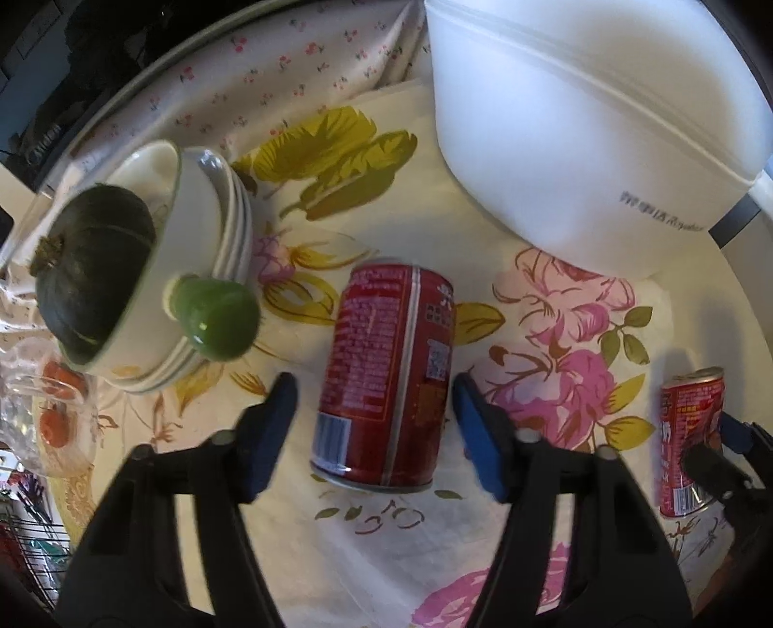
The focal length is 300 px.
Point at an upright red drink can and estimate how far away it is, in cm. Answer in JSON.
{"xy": [387, 372], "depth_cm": 9.6}
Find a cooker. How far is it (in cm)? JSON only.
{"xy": [580, 126], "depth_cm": 6.5}
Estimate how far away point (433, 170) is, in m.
0.180
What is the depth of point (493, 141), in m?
0.112
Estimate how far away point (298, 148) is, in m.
0.202
